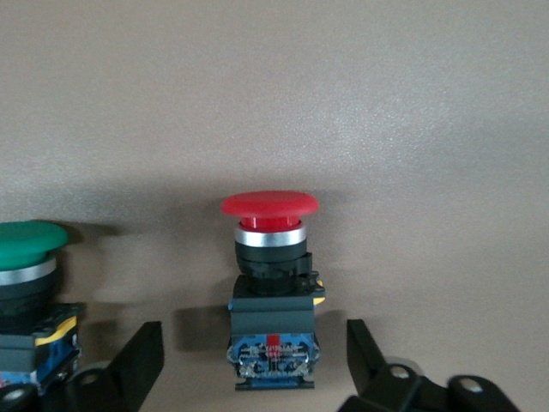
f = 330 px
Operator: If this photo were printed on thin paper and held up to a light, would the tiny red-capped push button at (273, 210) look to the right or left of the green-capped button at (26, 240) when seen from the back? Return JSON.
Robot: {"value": "left"}
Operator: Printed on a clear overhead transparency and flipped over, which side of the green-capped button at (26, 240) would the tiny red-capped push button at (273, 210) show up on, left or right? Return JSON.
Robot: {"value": "left"}
